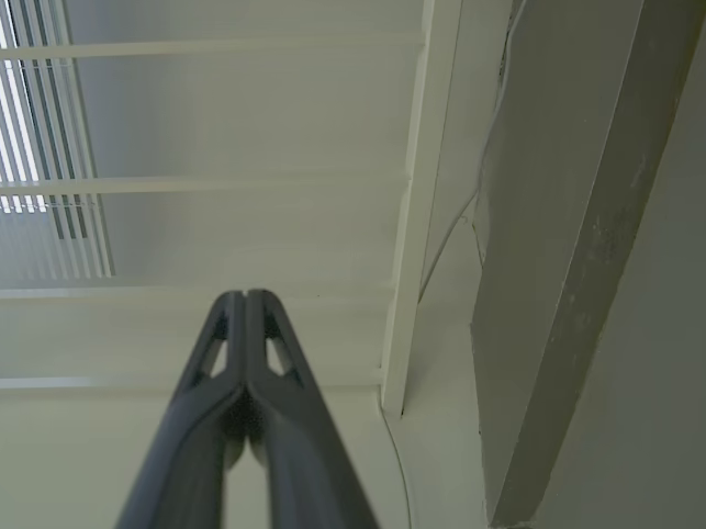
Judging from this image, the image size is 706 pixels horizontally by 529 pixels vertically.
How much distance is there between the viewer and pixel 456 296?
1128 millimetres

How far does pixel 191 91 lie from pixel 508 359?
0.697 metres

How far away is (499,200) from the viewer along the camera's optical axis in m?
0.970

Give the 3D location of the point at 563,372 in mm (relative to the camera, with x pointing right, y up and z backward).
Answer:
(299, -158, -863)

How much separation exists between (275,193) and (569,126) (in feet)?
1.607

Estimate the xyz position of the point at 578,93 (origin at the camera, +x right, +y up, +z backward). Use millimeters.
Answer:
(272, 211, -736)

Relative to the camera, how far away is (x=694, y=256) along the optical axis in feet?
2.223

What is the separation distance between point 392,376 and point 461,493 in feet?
0.813

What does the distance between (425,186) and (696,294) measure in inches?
13.33

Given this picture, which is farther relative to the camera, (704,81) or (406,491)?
(406,491)

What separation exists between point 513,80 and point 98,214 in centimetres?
73.7

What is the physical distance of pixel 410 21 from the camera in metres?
0.909

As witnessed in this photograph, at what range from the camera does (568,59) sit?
75.6cm

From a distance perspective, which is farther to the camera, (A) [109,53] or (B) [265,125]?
(B) [265,125]

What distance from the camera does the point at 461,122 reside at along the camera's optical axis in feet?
3.257

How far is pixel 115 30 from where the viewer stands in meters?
0.813

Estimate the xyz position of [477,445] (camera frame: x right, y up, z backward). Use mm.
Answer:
(222, -334, -1061)

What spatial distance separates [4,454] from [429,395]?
812 millimetres

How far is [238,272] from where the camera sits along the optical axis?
42.46 inches

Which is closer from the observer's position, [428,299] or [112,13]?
[112,13]

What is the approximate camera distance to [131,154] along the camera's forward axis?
934 millimetres
